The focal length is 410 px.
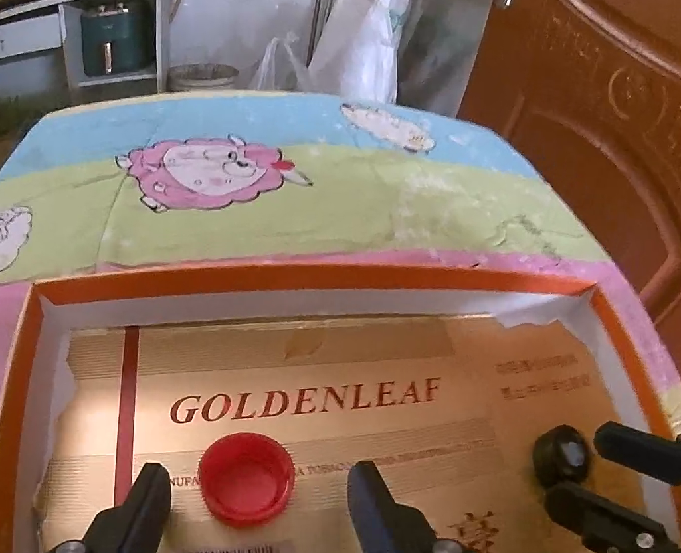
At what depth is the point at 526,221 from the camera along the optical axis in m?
0.327

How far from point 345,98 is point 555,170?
0.464m

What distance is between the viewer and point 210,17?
4.724ft

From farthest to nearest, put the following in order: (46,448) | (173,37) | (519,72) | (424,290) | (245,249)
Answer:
(173,37) → (519,72) → (245,249) → (424,290) → (46,448)

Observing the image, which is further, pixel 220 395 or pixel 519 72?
pixel 519 72

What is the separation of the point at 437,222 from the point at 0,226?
290mm

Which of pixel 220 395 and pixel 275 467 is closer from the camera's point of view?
pixel 275 467

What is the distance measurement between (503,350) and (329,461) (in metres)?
0.115

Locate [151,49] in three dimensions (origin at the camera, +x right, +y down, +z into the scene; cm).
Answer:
(-60.5, -86.0, 119.5)

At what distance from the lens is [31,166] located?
0.247 meters

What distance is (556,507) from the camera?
126 millimetres

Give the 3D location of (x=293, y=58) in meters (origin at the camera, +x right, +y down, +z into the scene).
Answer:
(-0.097, -0.620, 1.029)

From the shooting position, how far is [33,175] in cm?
23.8

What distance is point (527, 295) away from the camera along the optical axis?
0.212 metres

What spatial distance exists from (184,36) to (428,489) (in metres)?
1.852

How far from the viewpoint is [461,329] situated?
0.202 metres

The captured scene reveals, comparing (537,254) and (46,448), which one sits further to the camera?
(537,254)

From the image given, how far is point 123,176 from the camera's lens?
24.7 centimetres

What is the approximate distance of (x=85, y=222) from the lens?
8.17 inches

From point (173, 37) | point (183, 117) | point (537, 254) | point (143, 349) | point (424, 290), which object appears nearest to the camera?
point (143, 349)

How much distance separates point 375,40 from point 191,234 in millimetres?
1142

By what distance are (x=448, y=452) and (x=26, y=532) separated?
0.522 ft

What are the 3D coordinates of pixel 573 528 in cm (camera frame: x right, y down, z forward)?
(9.7, 8.8, 11.8)
